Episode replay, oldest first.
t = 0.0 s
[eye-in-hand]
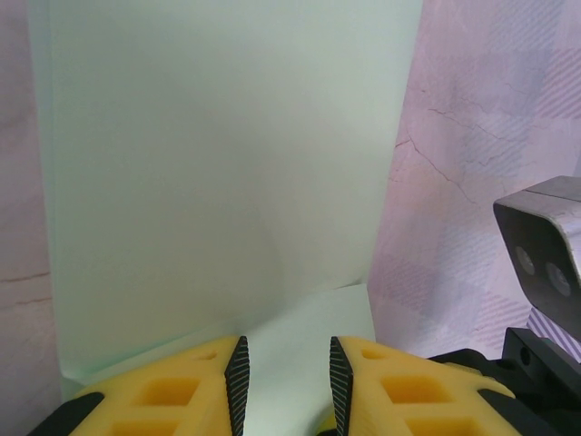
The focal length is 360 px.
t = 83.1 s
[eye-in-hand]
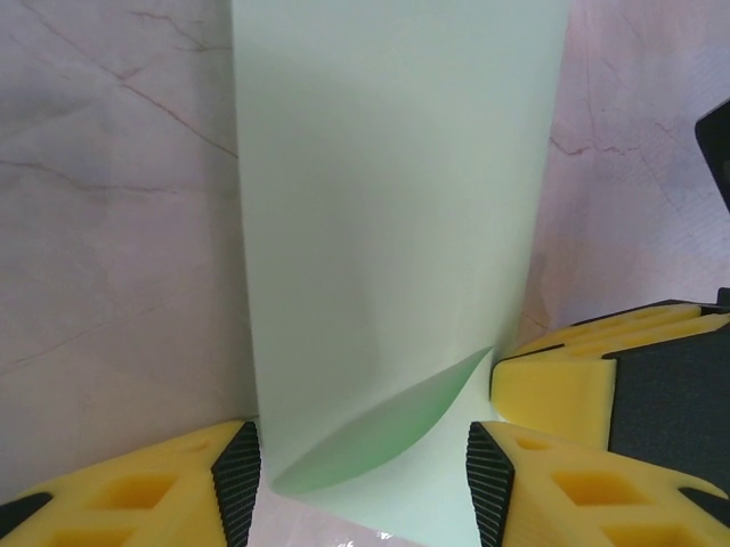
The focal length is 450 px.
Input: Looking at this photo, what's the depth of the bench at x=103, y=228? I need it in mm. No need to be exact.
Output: Approximately 71 mm.
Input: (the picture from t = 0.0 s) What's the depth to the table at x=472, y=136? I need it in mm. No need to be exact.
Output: Approximately 169 mm.
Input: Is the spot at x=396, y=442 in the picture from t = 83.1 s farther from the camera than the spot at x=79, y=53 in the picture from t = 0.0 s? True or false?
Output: True.
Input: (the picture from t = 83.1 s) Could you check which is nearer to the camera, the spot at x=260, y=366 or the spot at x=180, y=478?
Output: The spot at x=180, y=478.
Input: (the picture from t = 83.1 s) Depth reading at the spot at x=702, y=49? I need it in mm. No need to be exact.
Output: Approximately 194 mm.
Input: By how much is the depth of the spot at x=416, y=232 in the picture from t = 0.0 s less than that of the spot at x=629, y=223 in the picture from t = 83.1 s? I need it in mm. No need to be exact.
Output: 32 mm.
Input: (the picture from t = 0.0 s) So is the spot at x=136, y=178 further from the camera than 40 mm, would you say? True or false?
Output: True.
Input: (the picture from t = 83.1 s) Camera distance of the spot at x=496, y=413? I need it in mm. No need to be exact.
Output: Approximately 148 mm.
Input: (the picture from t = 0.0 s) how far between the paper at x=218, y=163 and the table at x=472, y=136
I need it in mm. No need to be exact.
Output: Approximately 143 mm.
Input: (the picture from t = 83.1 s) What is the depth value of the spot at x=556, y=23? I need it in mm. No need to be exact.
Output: Approximately 130 mm.
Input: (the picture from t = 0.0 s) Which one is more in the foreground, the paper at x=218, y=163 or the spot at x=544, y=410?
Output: The paper at x=218, y=163.
